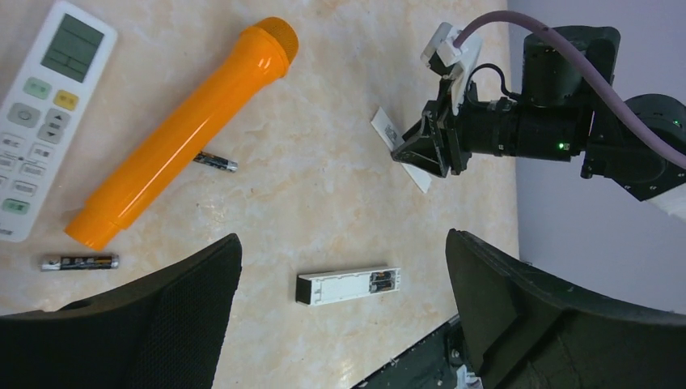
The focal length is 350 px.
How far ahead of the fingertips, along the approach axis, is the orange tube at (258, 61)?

18.7 cm.

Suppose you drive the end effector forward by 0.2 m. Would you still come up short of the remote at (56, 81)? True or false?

False.

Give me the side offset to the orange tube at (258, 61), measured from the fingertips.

Left 7.5 cm.

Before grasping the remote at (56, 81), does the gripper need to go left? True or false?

True.

